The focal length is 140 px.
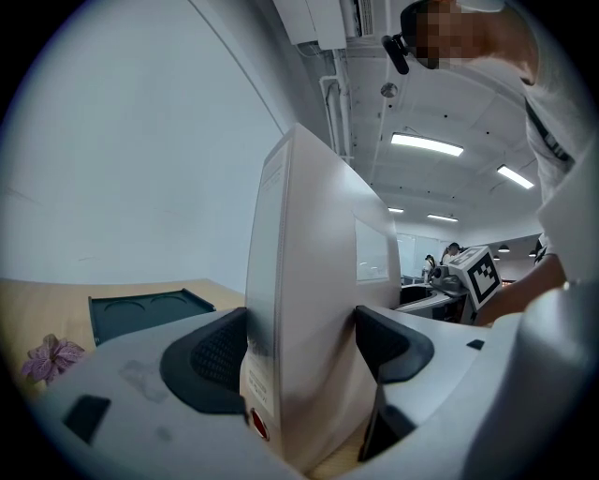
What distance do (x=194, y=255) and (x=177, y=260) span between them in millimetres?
94

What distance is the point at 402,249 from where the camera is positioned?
4381 millimetres

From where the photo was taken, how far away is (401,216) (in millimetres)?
4446

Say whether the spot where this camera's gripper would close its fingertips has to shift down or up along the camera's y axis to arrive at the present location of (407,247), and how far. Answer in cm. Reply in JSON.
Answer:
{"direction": "down", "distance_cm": 26.2}

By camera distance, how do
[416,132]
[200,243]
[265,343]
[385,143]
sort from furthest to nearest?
[385,143] > [416,132] > [200,243] > [265,343]

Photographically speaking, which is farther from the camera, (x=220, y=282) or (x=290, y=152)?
(x=220, y=282)

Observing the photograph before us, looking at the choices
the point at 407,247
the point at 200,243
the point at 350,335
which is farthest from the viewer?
the point at 407,247

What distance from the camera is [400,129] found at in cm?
195.6

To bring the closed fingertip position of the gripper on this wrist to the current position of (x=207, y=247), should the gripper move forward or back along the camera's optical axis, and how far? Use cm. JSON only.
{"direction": "forward", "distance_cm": 58.0}

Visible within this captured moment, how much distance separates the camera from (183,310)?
23.0cm

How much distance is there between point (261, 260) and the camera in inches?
3.86

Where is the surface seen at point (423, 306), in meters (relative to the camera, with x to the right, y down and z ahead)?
(0.144, 0.080, 0.129)

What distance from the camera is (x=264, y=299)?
89mm

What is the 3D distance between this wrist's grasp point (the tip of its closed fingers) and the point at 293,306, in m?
0.034

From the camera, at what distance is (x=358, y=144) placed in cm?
287.3

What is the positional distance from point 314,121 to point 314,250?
278.2cm

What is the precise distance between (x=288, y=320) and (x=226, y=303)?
0.513 meters

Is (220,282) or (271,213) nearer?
(271,213)

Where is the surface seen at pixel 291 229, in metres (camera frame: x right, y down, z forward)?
(-0.007, -0.006, 0.089)

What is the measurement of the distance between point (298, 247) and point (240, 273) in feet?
3.367

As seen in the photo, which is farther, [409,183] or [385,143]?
[409,183]

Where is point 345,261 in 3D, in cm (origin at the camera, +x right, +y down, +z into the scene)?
(3.6, 1.8, 11.3)

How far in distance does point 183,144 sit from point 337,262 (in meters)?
0.796

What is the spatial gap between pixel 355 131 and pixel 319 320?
3567 millimetres

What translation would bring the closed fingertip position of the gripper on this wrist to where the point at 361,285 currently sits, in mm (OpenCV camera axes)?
(48, -10, 14)

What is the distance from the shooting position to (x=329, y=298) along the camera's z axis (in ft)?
0.325

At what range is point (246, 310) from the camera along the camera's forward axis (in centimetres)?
10.2
